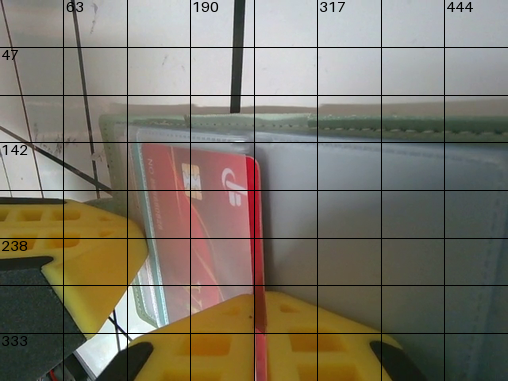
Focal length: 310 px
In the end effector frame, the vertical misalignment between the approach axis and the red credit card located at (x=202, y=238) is 1.3 centimetres up.
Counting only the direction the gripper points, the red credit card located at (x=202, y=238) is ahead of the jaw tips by 1.8 centimetres.
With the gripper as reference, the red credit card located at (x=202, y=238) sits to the left.
